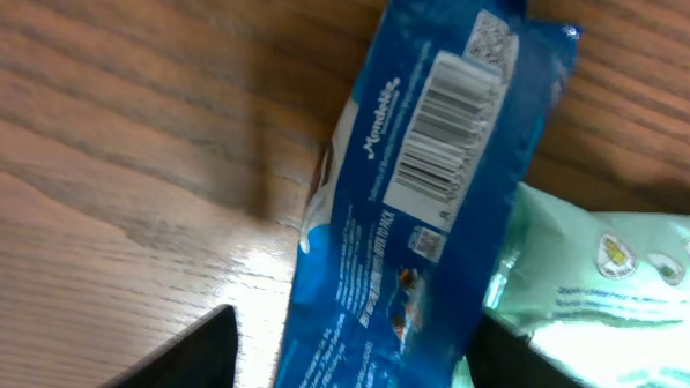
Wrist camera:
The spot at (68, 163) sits 0.11 m from the camera.
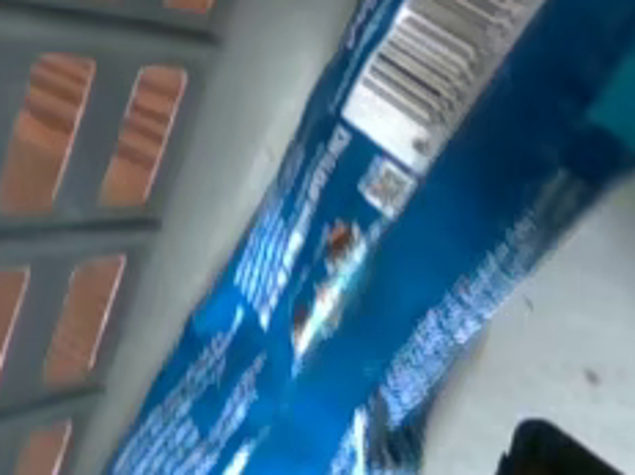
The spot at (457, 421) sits 0.16 m from the camera.
